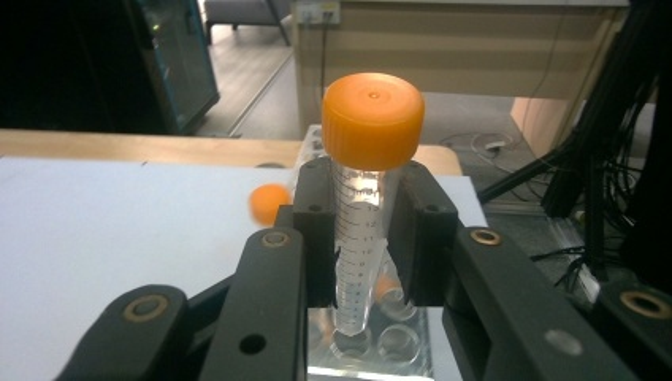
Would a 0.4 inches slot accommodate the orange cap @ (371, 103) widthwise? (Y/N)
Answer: N
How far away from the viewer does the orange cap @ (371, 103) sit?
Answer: 2.8 inches
